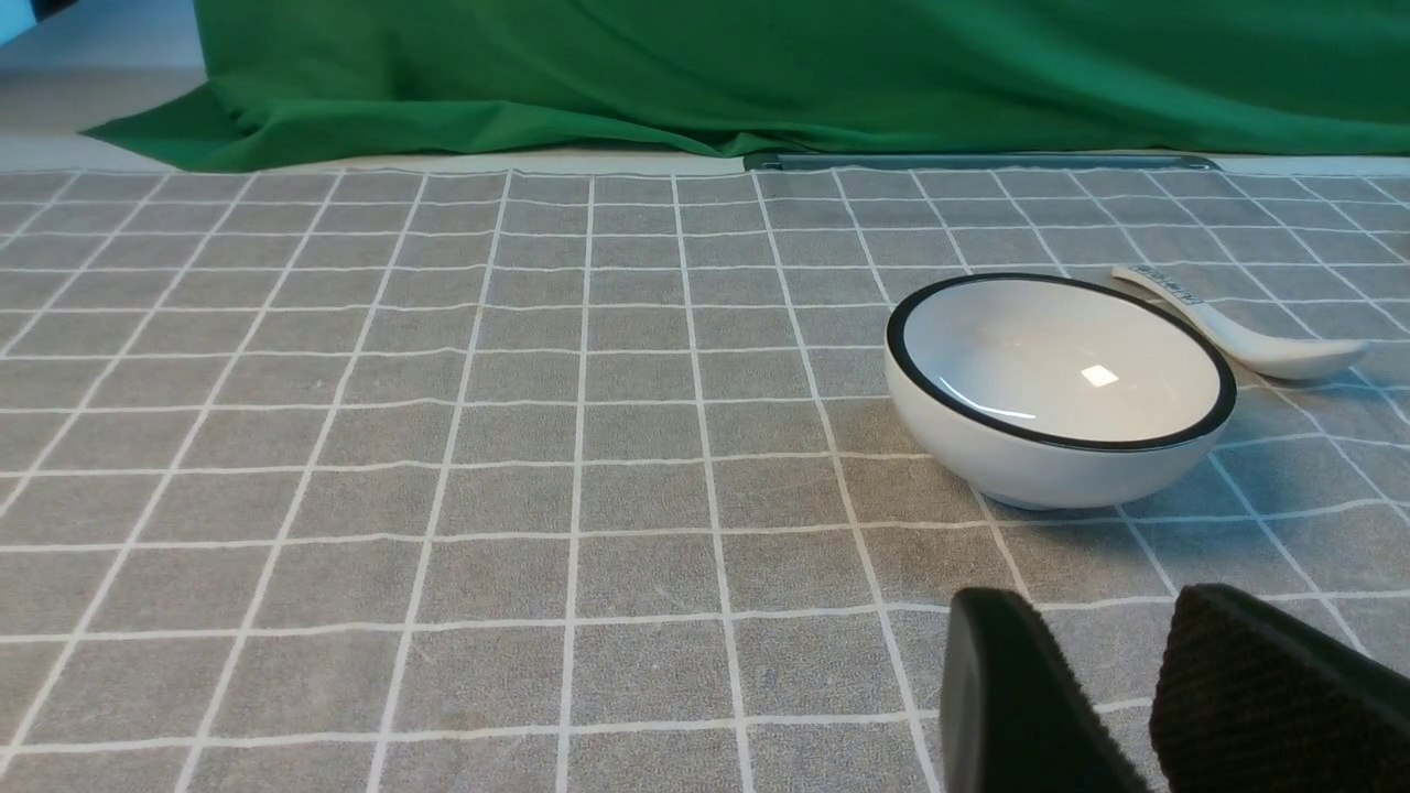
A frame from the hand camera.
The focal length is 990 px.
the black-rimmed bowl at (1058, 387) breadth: 109 millimetres
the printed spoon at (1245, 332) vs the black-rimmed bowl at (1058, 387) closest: the black-rimmed bowl
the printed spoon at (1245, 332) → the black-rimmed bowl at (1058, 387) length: 136 millimetres
